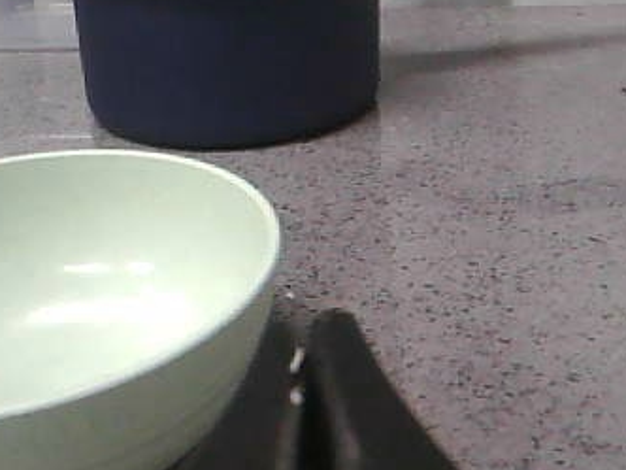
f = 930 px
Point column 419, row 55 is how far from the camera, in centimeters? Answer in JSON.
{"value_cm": 57.7}
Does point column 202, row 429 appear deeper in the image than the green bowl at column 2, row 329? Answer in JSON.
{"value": false}
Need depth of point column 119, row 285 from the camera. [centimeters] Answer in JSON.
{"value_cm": 31.7}
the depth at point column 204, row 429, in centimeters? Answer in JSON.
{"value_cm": 22.8}
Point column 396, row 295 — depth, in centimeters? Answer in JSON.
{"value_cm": 32.6}
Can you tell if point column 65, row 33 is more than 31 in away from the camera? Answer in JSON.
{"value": false}
